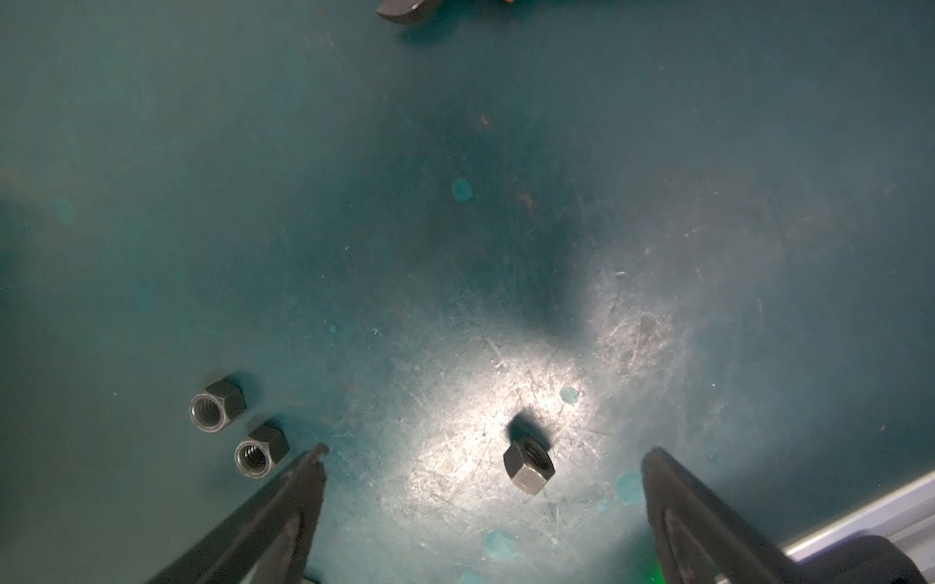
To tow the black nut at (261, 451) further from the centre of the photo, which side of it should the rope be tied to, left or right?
left

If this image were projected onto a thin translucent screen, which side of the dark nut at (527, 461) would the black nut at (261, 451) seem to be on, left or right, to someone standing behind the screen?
right

